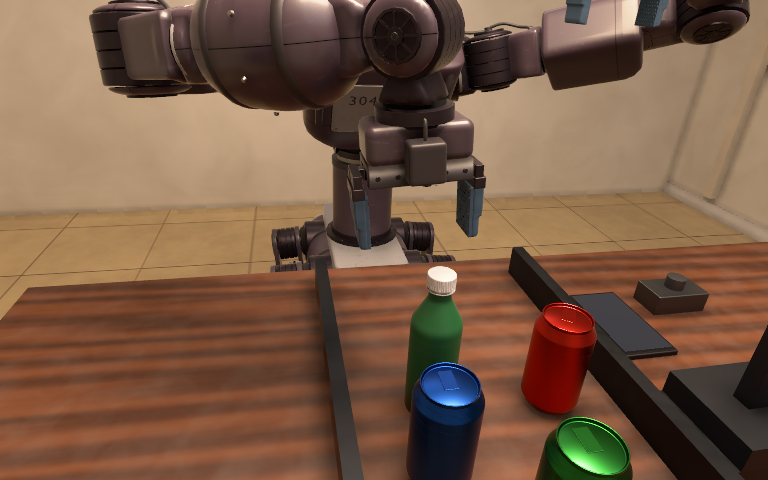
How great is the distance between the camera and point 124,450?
0.492 meters

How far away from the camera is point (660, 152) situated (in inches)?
131.63

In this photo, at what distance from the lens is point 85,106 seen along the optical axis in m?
2.528

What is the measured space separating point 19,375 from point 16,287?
188.8 cm

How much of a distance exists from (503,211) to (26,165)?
2753mm

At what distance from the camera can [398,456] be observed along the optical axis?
49.9cm

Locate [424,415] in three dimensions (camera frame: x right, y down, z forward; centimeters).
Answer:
(3.5, 15.2, 41.3)

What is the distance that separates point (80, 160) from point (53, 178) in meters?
0.188

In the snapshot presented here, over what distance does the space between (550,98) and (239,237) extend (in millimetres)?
2070

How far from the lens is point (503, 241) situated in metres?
2.665

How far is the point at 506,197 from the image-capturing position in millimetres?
3269

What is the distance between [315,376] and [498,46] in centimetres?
71.4

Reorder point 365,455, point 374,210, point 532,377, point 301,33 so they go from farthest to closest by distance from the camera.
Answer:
point 374,210 > point 532,377 > point 365,455 > point 301,33

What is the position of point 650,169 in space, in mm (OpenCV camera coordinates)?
(1890, -500, 3392)

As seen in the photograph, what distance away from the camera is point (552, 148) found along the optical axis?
10.393ft

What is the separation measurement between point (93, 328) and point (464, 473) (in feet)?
1.756

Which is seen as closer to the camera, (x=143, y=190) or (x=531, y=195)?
(x=143, y=190)

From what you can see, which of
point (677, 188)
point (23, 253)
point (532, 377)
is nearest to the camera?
point (532, 377)

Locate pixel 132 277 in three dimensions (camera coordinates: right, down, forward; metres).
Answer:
(-1.148, 0.171, 2.183)

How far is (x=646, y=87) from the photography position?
309.8 centimetres

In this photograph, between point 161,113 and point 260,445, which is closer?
point 260,445

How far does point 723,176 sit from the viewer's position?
300.4cm
